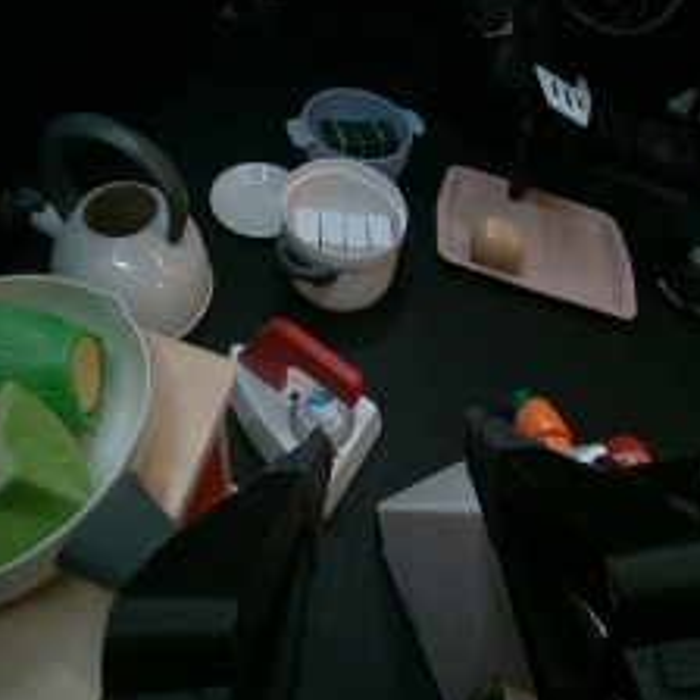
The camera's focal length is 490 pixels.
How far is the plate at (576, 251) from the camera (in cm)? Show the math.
Real size ~ 21.6 cm
Edge pixels: (437, 210), (628, 269)
Apparent size = sqrt((628 - 437)**2 + (269 - 210)**2) = 200 px
Distance from the camera = focal length * real size / apparent size = 490 * 21.6 / 200 = 52.9 cm
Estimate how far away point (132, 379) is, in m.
0.213
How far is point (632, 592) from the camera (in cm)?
7.2
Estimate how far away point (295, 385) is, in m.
0.348
